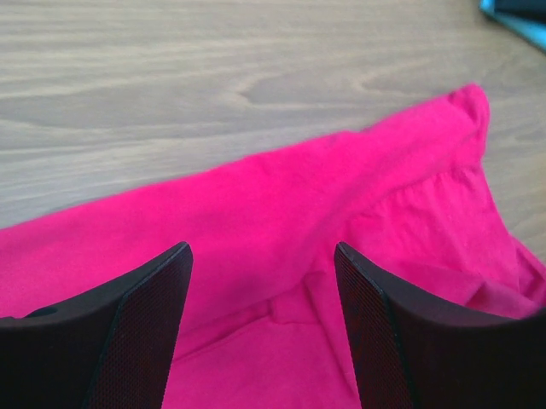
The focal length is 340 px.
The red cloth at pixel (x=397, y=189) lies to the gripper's right.
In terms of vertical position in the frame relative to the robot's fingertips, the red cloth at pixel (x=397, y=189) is further up.
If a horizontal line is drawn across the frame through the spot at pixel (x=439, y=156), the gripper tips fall below it.
